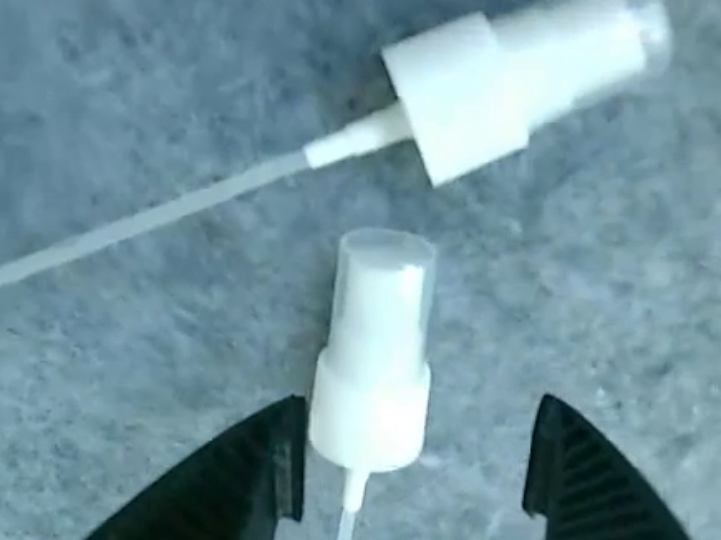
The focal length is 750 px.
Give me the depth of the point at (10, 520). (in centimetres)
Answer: roughly 17.2 cm
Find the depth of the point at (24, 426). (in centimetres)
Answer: roughly 16.1 cm
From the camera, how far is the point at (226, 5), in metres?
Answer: roughly 0.125 m
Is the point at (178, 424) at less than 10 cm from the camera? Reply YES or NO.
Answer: NO
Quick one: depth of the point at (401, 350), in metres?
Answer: roughly 0.141 m
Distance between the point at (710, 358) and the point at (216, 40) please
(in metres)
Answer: roughly 0.110 m
